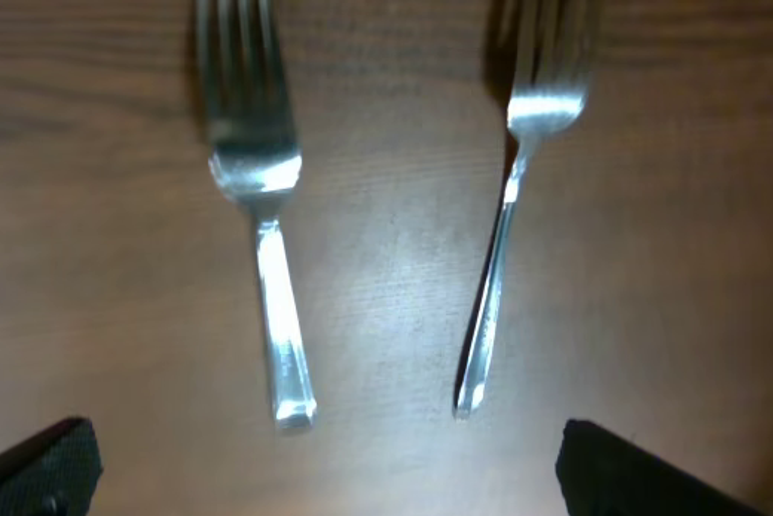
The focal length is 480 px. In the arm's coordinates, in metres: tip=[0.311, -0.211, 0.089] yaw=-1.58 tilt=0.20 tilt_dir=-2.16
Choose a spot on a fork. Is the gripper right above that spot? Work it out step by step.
Fork: pixel (556, 21)
Where the gripper would land: (279, 230)
Error right in the image ~ 0.089 m
Error up in the image ~ 0.068 m
Image right, in the arm's axes = (cos(yaw), sin(yaw)) = (cos(-1.58), sin(-1.58)) = (-0.009, -1.000)
Image up, in the arm's axes = (-sin(yaw), cos(yaw)) = (1.000, -0.009)
Move = error right * image right + error up * image up = 0.089 * (-0.009, -1.000) + 0.068 * (1.000, -0.009) = (0.067, -0.090) m
Target = tip + move = (0.311, -0.211) + (0.067, -0.090) = (0.378, -0.301) m
Length of the move = sqrt(0.067**2 + (-0.090)**2) = 0.112 m
Lined up (within 0.02 m)? 0.112 >= 0.02, so no
